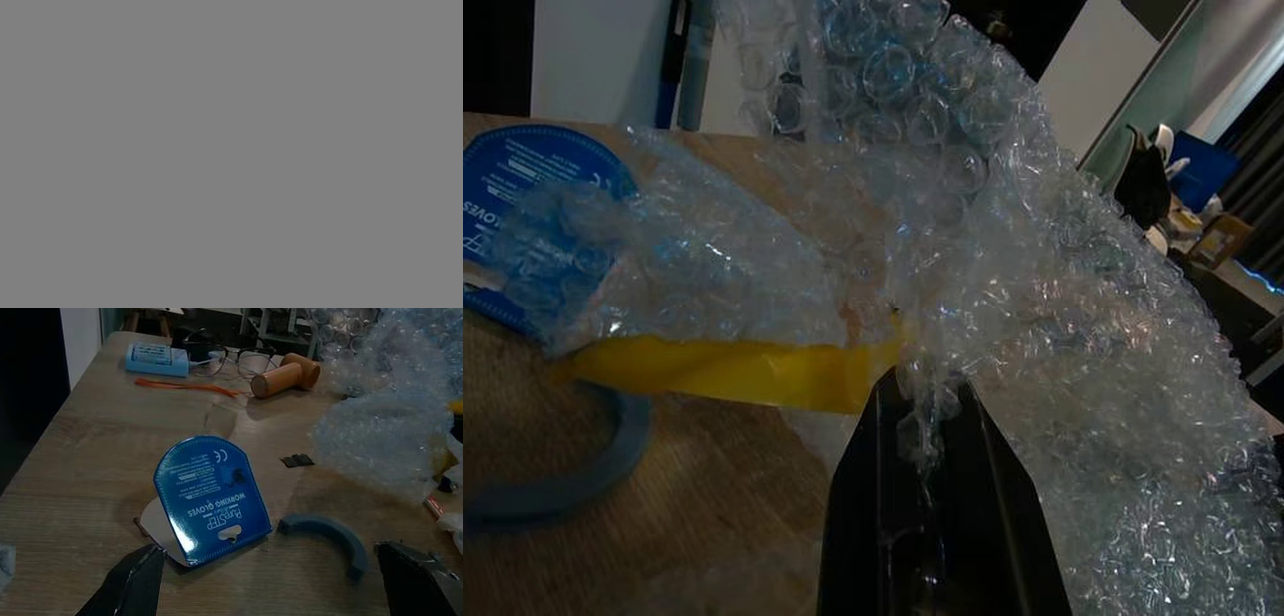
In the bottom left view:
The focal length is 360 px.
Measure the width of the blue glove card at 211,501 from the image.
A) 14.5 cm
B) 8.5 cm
B
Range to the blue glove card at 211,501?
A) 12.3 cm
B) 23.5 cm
B
